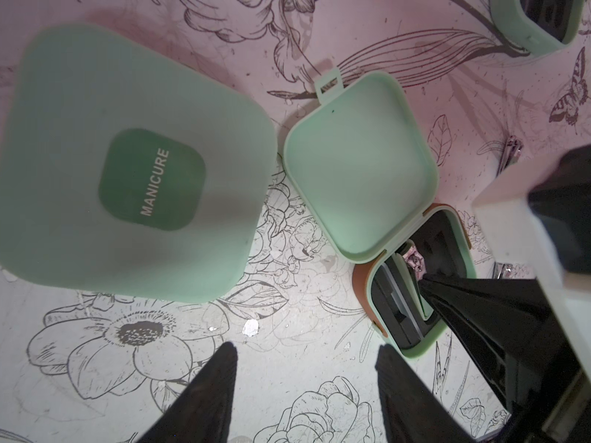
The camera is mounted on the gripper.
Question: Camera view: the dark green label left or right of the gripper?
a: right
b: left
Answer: b

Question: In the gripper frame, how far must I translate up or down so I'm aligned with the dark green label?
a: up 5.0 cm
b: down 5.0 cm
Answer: a

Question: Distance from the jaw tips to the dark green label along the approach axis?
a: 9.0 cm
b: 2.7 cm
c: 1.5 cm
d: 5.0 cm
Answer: d

